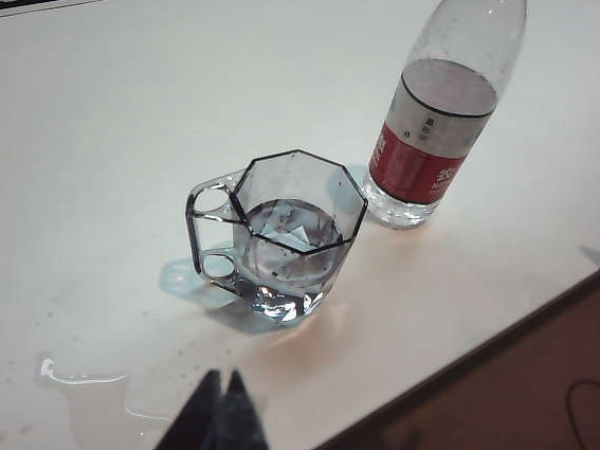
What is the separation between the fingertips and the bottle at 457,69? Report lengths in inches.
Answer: It's 10.9in.
